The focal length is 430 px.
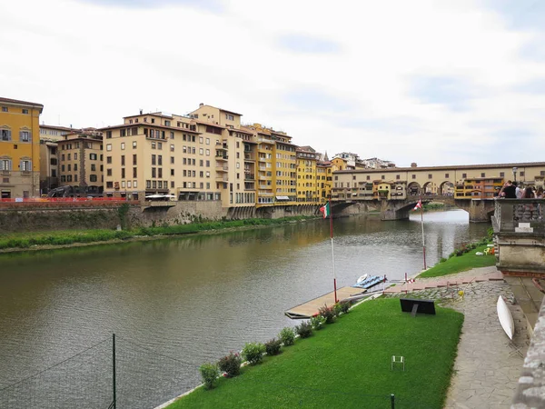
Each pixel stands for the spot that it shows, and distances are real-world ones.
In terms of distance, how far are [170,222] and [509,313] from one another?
61475mm

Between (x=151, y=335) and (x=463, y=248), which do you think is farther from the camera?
(x=463, y=248)

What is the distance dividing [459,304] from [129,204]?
5450cm

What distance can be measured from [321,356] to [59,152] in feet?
257

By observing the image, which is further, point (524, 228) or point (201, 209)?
point (201, 209)

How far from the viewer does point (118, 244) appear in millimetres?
56625

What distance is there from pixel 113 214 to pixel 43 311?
126 ft

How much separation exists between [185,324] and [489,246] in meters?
27.0

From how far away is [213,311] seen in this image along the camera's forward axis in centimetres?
2520

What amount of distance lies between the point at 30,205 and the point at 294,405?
52.4 m

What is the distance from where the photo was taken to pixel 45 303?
27.5 meters

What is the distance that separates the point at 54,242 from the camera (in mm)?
51438

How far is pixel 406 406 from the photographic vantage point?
10.3 meters

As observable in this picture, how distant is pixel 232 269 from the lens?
3891 cm

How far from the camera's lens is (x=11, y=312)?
2538 cm

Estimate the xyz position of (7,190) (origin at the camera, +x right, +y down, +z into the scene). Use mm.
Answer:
(-37151, -1975, 60156)

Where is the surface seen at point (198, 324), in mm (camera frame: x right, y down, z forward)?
(-3971, 6408, 23000)

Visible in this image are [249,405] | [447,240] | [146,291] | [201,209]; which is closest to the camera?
[249,405]

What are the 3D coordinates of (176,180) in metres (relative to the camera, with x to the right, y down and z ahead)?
(-16.75, -4.21, 74.94)

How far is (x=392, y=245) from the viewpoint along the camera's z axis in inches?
2173

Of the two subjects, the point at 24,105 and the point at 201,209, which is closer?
the point at 24,105

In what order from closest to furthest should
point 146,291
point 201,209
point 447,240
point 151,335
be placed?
point 151,335 → point 146,291 → point 447,240 → point 201,209

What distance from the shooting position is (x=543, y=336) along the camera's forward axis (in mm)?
2619
